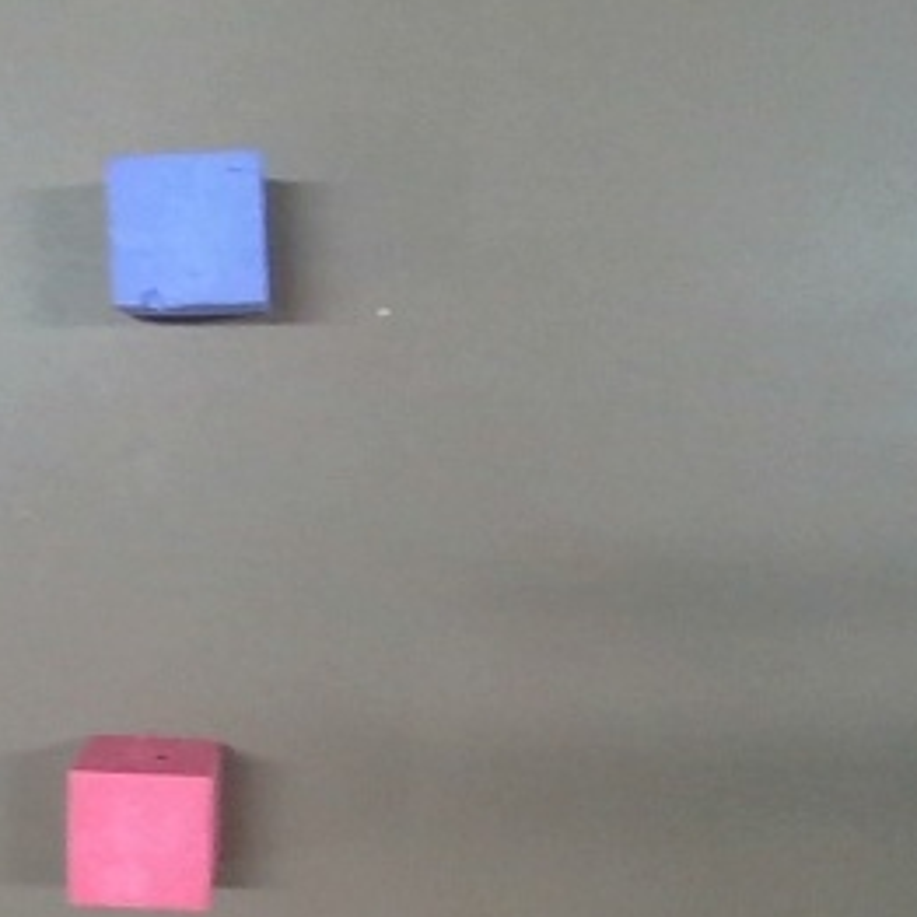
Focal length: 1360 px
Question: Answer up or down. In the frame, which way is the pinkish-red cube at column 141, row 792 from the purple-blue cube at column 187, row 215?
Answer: Down

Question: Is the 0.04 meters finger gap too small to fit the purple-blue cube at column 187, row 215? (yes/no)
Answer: Yes

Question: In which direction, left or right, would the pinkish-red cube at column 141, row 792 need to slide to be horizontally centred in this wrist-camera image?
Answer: Right

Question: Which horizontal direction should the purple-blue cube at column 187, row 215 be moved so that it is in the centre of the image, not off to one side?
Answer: Right

